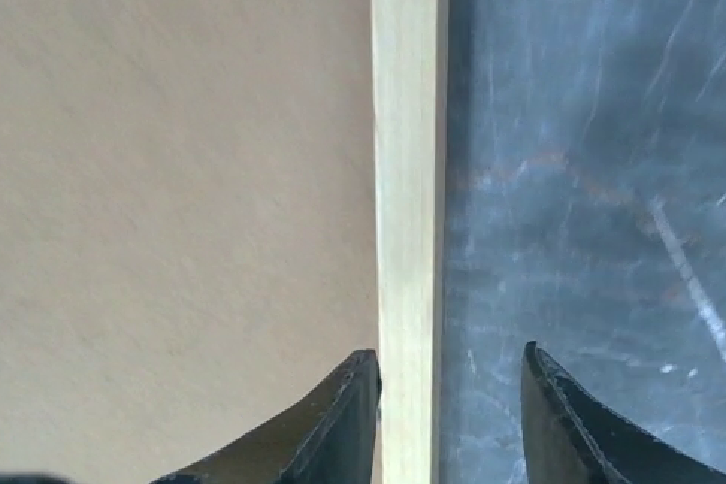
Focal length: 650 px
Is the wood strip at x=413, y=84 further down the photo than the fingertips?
No.
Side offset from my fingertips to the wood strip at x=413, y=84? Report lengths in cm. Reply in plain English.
Estimate: 0.9 centimetres left.
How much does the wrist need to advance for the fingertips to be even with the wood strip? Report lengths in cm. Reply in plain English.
Roughly 5.4 centimetres.
